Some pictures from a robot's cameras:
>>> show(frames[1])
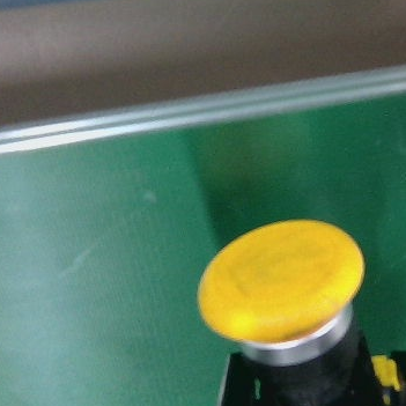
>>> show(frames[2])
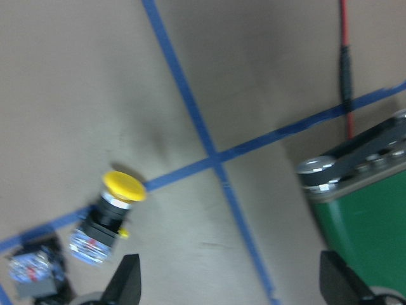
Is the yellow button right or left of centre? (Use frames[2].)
left
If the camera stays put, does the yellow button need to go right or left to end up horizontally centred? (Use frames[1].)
left
